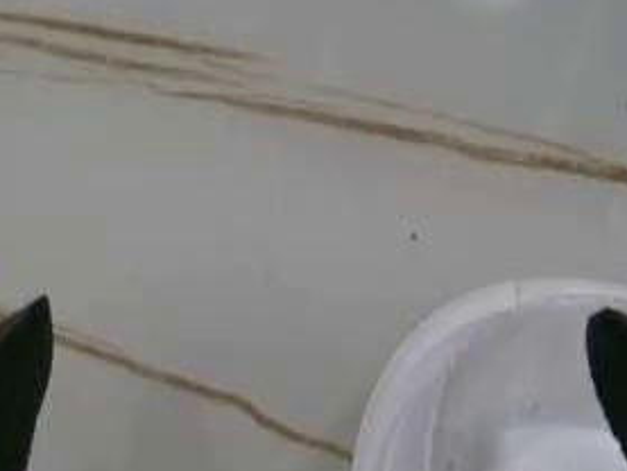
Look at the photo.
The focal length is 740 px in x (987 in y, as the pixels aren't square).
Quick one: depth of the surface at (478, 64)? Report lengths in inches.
Maybe 9.3 inches.
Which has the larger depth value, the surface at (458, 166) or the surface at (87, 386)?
My answer is the surface at (458, 166).
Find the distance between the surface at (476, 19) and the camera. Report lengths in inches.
It's about 9.9 inches away.
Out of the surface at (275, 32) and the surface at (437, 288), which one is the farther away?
The surface at (275, 32) is the more distant one.
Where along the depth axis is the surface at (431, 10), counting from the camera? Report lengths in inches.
Roughly 10.0 inches from the viewpoint.
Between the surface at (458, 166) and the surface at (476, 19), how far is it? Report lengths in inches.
Looks like 2.4 inches.
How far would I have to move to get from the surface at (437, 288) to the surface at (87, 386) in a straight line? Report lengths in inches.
I get 3.3 inches.
